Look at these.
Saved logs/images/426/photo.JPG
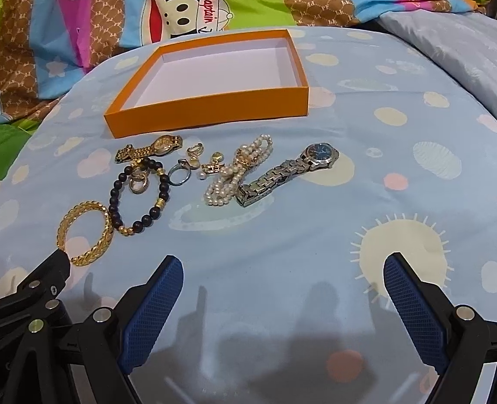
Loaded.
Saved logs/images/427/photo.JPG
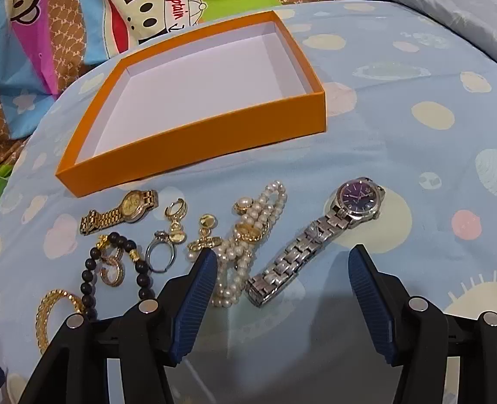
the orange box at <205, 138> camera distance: 6.4 inches
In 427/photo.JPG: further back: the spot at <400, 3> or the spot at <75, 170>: the spot at <400, 3>
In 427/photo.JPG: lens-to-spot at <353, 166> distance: 5.9 inches
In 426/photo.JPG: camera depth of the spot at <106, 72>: 16.4 inches
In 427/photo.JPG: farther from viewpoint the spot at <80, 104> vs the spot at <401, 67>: the spot at <80, 104>
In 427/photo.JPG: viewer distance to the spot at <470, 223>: 4.2 inches
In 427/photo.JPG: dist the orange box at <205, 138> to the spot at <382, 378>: 6.3 inches
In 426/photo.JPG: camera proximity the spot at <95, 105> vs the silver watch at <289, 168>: the silver watch at <289, 168>
